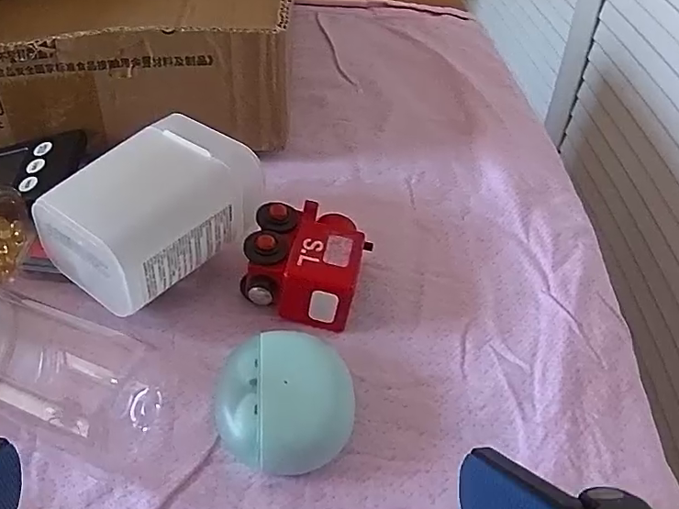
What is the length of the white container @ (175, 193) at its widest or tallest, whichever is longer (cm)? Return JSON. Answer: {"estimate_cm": 9.6}
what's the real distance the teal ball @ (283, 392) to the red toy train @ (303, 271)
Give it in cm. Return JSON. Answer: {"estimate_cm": 5.5}
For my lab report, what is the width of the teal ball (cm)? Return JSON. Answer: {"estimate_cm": 5.1}
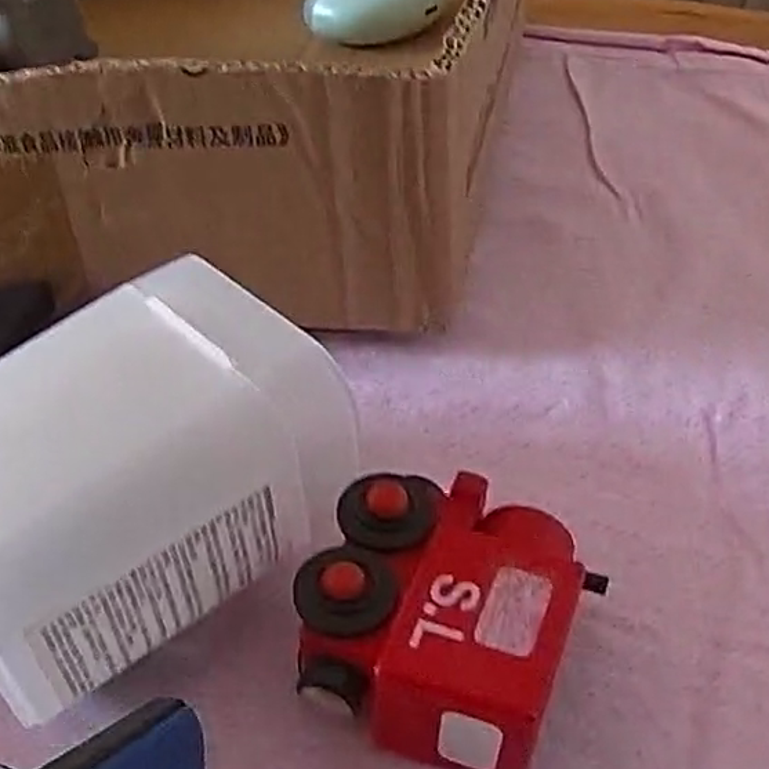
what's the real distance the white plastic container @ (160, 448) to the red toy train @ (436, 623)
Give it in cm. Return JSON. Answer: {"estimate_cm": 5.6}
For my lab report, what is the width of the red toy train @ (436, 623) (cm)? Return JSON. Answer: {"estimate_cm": 4.9}
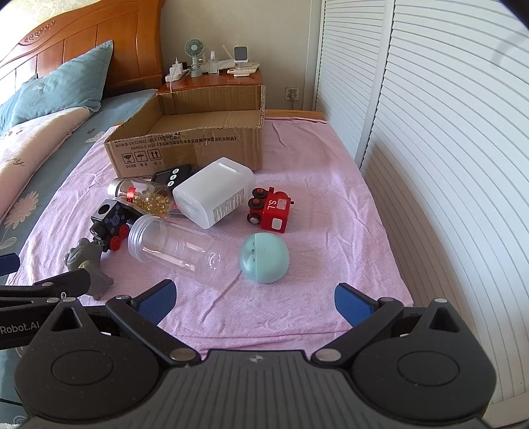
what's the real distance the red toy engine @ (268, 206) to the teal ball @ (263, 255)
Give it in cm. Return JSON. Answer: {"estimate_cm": 6.5}
